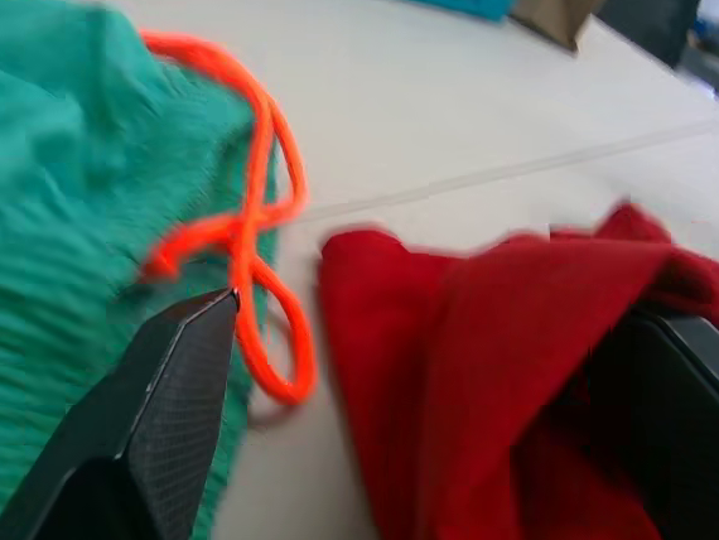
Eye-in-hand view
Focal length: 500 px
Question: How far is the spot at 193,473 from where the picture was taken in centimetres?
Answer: ~7.2 centimeters

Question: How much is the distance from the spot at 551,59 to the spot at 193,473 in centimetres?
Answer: ~51.9 centimeters

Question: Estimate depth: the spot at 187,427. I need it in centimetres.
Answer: ~7.0 centimeters

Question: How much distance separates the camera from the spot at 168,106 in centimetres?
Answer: ~14.5 centimeters

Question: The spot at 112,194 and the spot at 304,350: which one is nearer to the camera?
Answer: The spot at 112,194

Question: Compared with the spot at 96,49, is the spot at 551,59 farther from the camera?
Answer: Yep

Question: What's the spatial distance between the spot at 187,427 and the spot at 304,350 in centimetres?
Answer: ~6.7 centimeters

